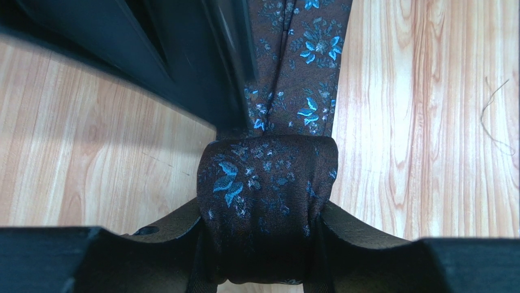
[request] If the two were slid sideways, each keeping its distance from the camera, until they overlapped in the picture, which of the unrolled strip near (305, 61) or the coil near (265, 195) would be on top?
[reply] the coil
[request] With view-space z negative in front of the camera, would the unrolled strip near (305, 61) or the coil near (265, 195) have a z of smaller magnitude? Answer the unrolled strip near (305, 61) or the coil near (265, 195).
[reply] the coil
